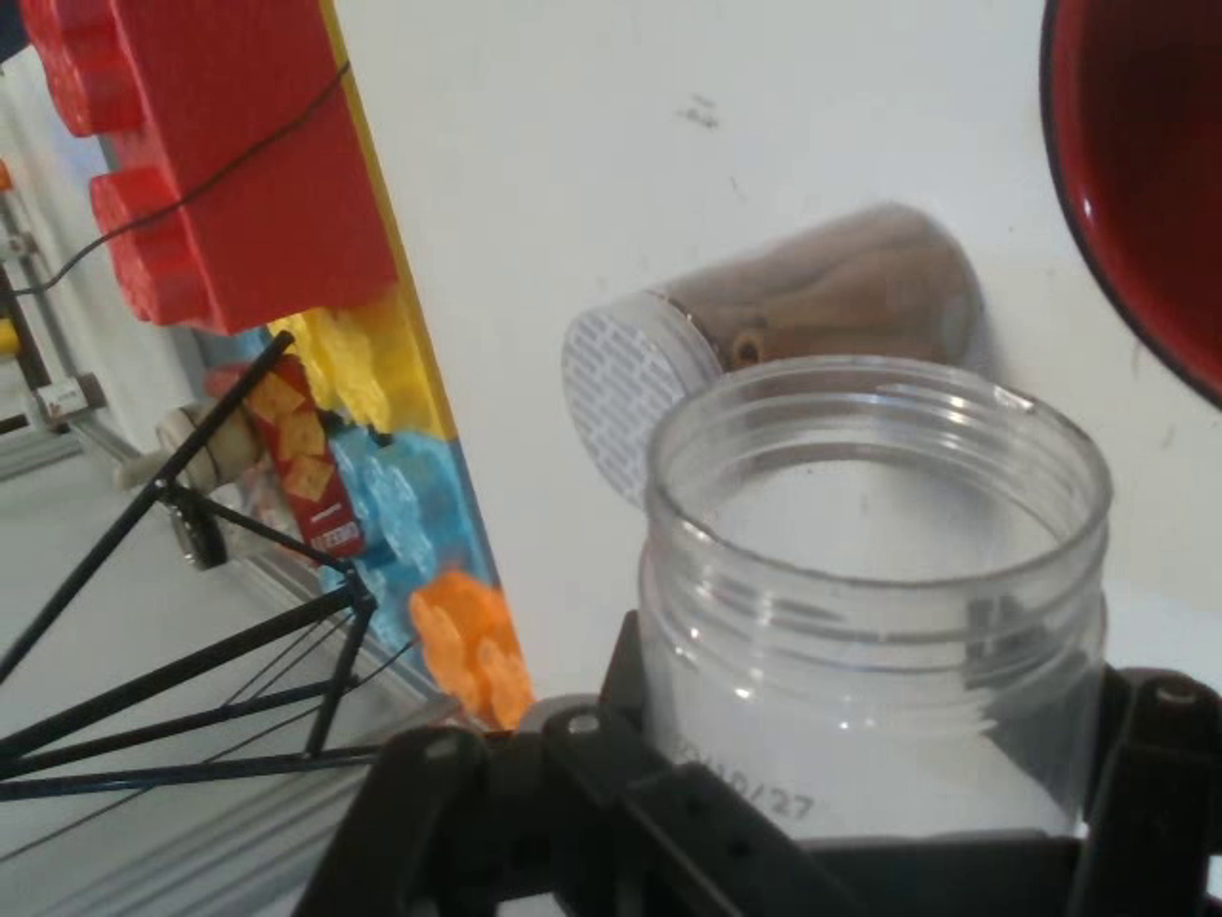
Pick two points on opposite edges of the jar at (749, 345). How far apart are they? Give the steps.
Real size ≈ 13.1 cm
Endpoints: (574, 425), (961, 250)
Size in the image = sqrt((961 - 574)^2 + (425 - 250)^2) = 425 px
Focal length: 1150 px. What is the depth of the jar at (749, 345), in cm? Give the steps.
Depth = focal length * real size / size in the image = 1150 * 13.1 / 425 = 35.4 cm
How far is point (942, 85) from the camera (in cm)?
34.4
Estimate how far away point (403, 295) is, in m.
0.948
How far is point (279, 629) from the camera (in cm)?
107.7
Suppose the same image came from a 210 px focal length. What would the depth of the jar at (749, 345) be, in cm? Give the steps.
Depth = focal length * real size / size in the image = 210 * 13.1 / 425 = 6.5 cm
